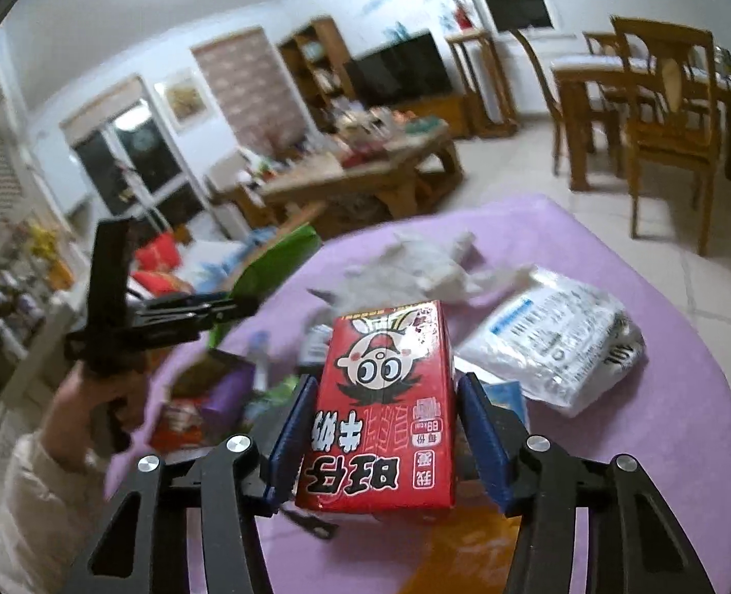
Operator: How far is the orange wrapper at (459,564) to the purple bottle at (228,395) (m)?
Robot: 0.184 meters.
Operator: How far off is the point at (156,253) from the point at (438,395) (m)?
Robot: 2.850 meters.
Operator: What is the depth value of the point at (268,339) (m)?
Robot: 0.337 meters.
